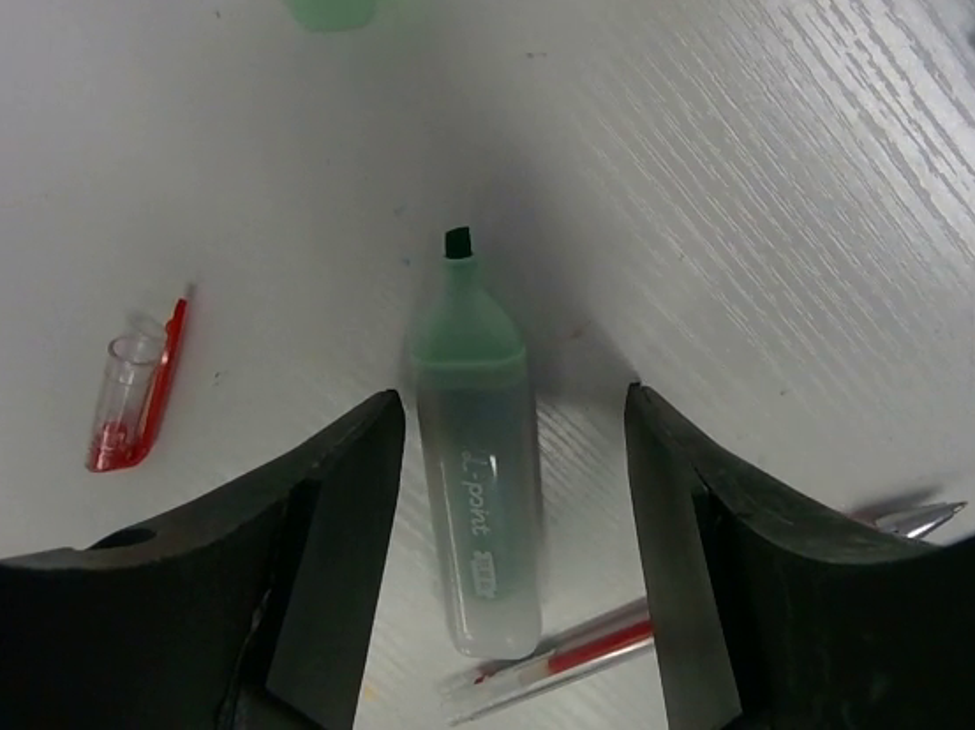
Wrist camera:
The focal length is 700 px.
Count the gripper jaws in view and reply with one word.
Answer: Two
Do you know how wide the thing at (473, 484) is? Tell me briefly.
Answer: I'd put it at 2.5 centimeters.
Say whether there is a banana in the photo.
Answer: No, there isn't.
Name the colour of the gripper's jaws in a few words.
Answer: Black
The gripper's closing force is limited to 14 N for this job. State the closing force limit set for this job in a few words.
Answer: 14 N
